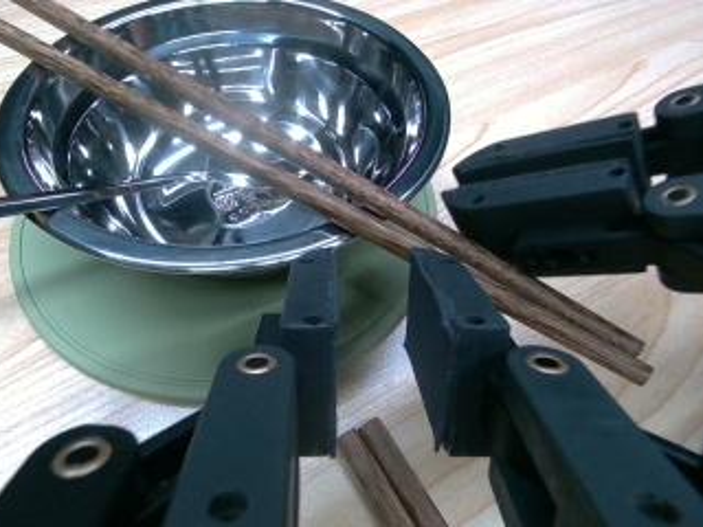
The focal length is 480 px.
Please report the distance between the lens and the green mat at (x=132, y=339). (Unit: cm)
About 14.8 centimeters

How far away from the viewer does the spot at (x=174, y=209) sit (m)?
About 0.167 meters

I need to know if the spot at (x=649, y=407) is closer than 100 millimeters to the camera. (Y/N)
N

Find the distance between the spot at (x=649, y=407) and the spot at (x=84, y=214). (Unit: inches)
About 7.0 inches

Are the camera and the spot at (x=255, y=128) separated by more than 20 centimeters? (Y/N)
N

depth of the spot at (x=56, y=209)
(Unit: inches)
About 4.5 inches

